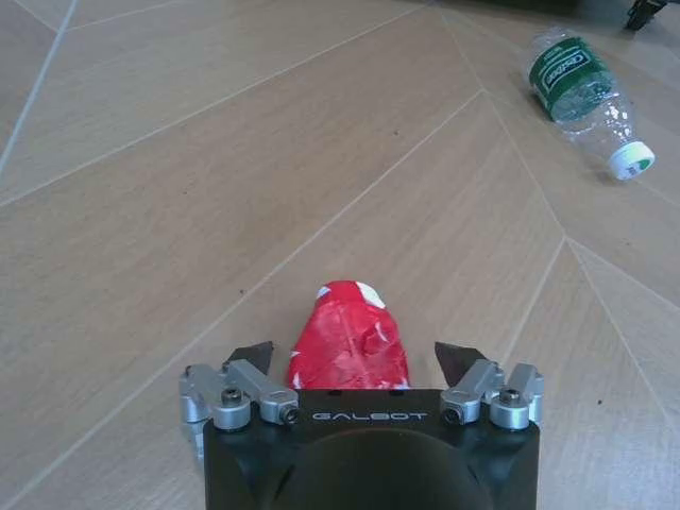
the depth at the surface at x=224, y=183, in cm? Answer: 28.7 cm
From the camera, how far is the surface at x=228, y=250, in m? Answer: 0.258 m
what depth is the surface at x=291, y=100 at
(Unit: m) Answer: 0.358 m
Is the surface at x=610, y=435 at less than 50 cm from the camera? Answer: Yep
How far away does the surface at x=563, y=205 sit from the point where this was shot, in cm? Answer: 36.6 cm
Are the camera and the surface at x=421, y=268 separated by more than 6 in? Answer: Yep
